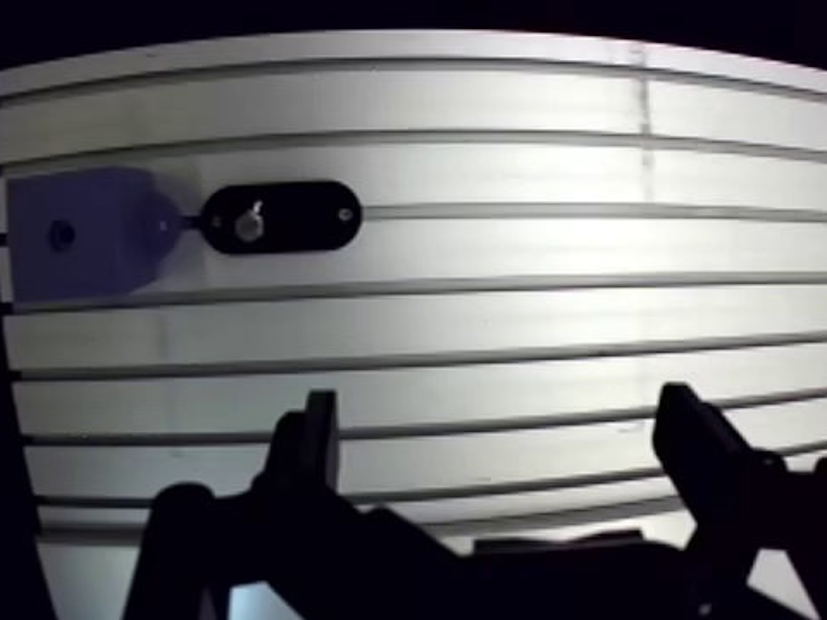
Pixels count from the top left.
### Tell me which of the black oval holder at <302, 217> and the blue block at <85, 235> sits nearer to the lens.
The blue block.

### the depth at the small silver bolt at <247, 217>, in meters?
0.374 meters.

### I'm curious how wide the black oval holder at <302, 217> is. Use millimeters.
45 millimeters.

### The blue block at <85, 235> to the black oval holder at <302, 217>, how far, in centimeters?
13.7 centimeters.

